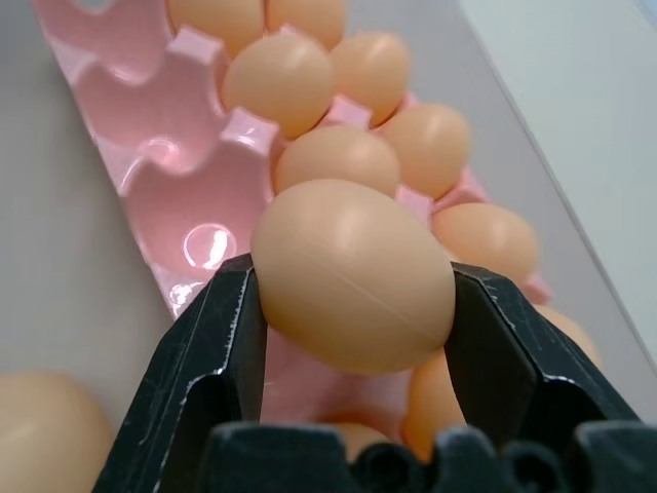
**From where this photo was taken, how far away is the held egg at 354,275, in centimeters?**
7.8

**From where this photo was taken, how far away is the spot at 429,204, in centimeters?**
16.3

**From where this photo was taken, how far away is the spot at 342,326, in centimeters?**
7.8

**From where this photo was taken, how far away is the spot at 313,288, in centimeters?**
7.9

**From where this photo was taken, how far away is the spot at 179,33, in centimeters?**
15.6

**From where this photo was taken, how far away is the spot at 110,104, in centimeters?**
14.3

